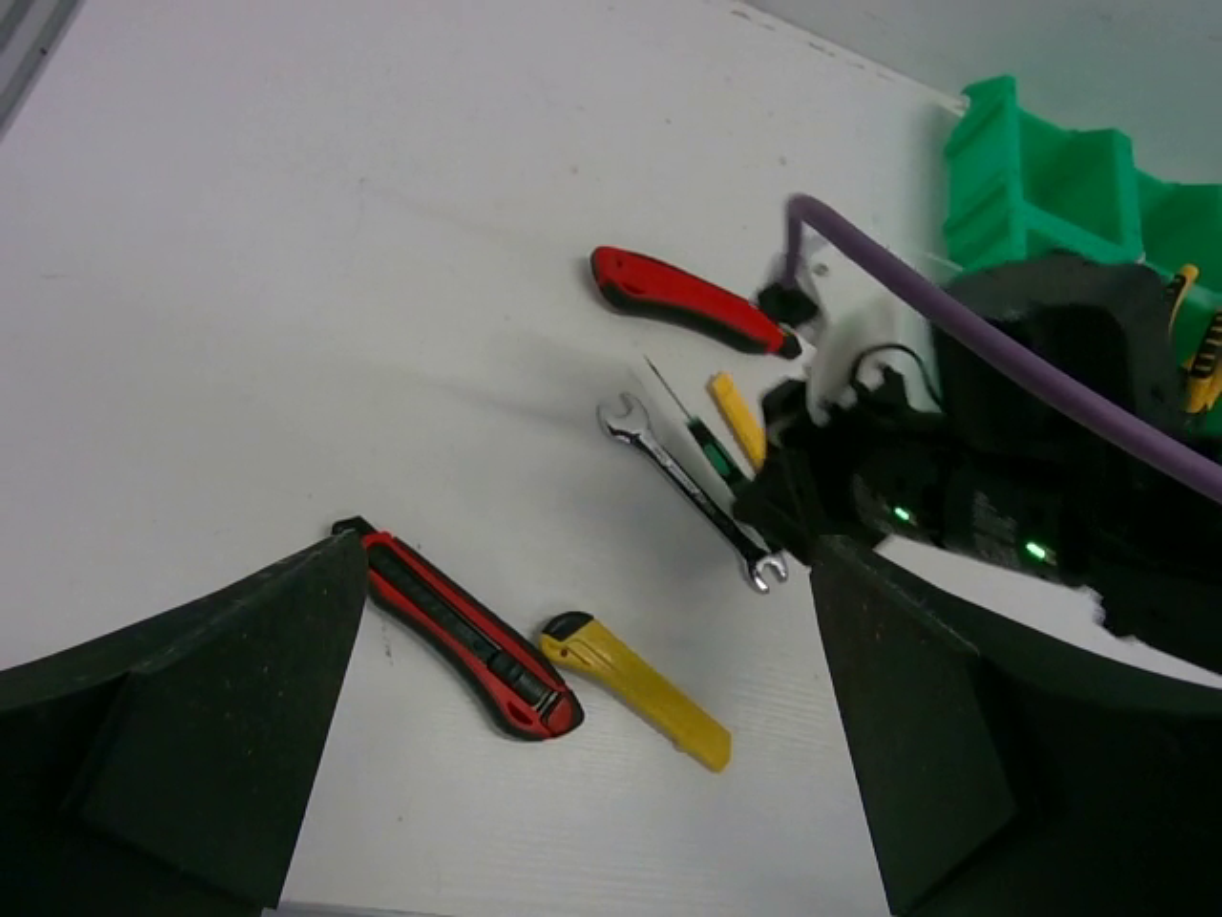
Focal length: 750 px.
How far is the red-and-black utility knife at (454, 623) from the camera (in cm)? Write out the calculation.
True size ~ 15.2 cm
Endpoints: (350, 519), (563, 733)
Size in the image = sqrt((563 - 350)**2 + (733 - 519)**2) = 302 px
Depth = focal length * true size / size in the image = 750 * 15.2 / 302 = 37.7 cm
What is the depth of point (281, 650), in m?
0.112
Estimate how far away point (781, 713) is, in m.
0.432
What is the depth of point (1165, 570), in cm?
22.4
